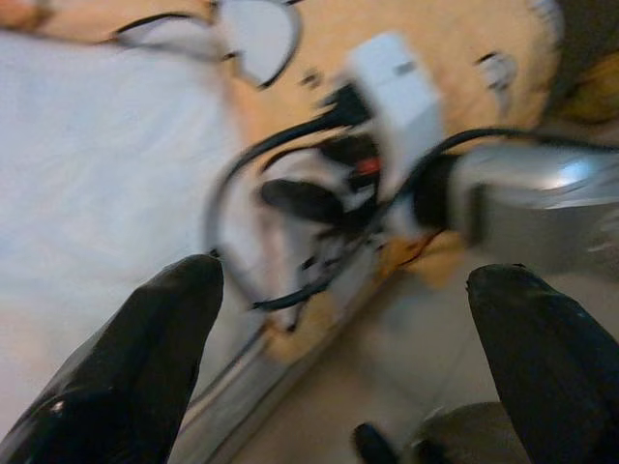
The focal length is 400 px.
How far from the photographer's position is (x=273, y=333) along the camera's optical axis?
0.310 meters

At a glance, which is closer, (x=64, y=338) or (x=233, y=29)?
(x=64, y=338)

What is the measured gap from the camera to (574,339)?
67mm

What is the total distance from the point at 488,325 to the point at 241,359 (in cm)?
23.7

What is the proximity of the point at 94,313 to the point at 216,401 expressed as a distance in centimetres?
12.1

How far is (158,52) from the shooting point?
0.356m

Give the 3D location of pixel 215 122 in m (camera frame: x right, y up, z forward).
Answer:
(-0.081, 0.092, 0.329)

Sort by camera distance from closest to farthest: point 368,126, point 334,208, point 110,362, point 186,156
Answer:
point 110,362 → point 368,126 → point 334,208 → point 186,156

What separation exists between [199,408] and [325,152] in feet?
0.690

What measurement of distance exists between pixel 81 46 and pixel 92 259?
21.9 cm

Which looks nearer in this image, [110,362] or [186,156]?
[110,362]

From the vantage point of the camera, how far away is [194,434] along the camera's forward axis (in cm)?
31.1

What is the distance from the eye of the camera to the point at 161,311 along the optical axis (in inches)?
2.79

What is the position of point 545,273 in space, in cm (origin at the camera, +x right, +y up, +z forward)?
(10.9, -1.9, 18.3)

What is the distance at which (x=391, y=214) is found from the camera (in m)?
0.220

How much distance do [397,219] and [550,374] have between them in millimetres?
157

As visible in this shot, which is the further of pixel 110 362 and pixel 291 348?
pixel 291 348

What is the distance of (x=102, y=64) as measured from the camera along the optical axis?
1.121 ft

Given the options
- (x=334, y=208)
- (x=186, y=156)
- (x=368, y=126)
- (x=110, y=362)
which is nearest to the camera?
(x=110, y=362)

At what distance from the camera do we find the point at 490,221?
19.4 cm

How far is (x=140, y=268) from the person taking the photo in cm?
25.5

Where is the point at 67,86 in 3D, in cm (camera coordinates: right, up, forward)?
(-20.1, 12.1, 32.3)
